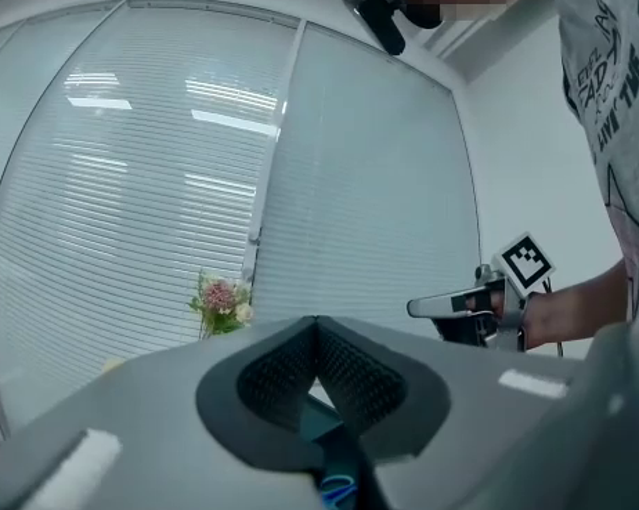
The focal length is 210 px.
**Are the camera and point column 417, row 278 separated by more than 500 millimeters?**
Yep.

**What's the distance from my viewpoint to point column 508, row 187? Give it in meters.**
~1.011 meters.

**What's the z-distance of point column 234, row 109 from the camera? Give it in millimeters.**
~579 millimeters.

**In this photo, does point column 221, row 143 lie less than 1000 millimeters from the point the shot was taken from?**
Yep.

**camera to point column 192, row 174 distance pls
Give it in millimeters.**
~543 millimeters.

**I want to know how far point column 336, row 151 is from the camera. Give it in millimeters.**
~702 millimeters.

